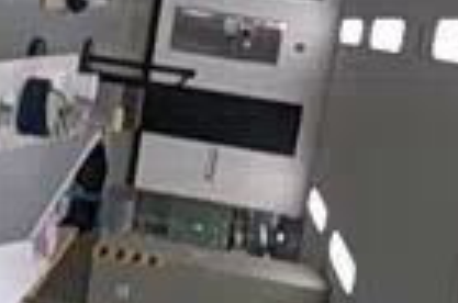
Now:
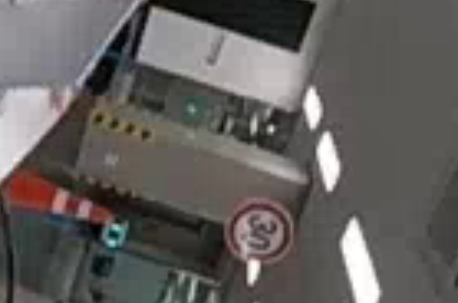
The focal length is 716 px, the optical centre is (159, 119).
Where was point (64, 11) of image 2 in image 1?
[30, 157]
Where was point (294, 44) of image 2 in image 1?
[289, 148]
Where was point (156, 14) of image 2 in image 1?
[147, 139]
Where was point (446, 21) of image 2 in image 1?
[431, 105]
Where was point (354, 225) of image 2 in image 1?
out of view
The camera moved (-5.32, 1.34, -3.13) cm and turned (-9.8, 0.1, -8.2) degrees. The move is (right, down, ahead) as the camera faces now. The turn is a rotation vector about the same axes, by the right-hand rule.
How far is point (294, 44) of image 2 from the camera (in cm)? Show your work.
In image 1: (289, 148)
Lens distortion: small
Without the rotation = (289, 148) rotated by (9.8, -0.1, 8.2) degrees = (292, 44)
Disparity in x = 292 - 294 = -2 px, too small to triangulate
Estimated depth ≈ 1061.9 cm
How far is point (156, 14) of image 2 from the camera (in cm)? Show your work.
In image 1: (147, 139)
Lens distortion: small
Without the rotation = (147, 139) rotated by (9.8, -0.1, 8.2) degrees = (152, 14)
Disparity in x = 152 - 156 = -4 px, too small to triangulate
Estimated depth ≈ 1083.6 cm
